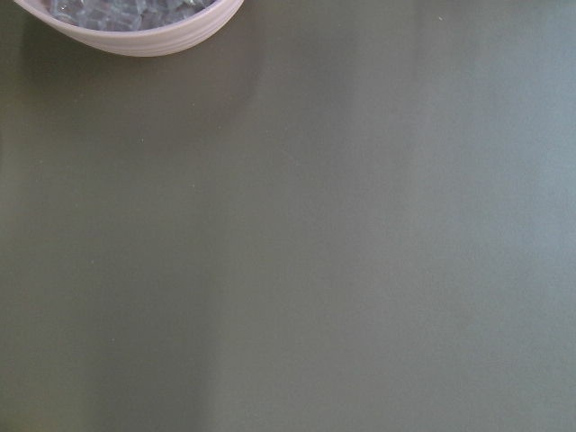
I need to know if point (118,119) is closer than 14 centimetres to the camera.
No.

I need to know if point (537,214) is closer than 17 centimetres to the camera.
No.

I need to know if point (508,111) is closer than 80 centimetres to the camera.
Yes.

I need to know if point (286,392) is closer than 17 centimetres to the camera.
No.

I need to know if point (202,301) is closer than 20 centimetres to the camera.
No.

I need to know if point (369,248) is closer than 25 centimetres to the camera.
No.

